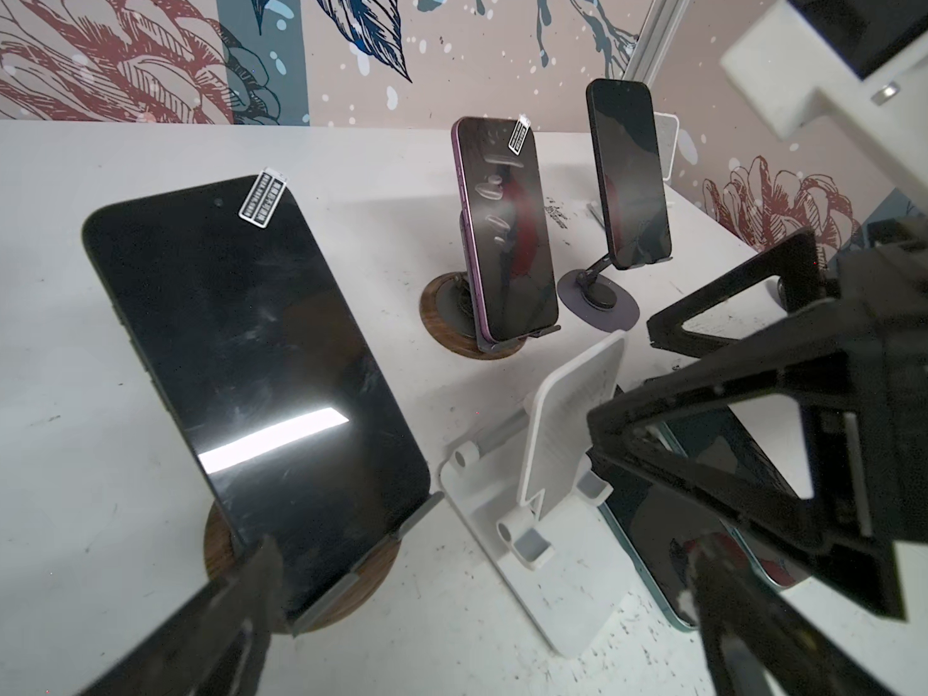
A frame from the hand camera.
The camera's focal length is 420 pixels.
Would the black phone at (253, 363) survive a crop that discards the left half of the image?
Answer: no
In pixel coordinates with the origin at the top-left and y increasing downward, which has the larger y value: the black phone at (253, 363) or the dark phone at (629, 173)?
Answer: the black phone
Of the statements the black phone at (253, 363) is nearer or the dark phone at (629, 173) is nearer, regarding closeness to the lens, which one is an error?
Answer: the dark phone is nearer
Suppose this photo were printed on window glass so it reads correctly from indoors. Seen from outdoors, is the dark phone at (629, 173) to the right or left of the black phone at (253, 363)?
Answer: left
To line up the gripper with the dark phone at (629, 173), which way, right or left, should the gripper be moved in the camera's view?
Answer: right
